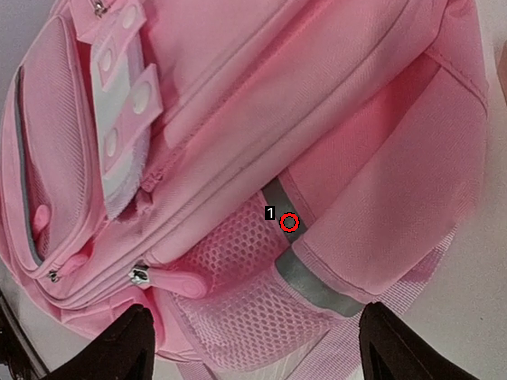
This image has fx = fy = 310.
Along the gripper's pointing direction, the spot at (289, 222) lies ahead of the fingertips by 3.8 cm.
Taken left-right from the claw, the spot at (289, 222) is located 1.0 cm to the right.
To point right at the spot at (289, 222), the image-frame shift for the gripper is up.
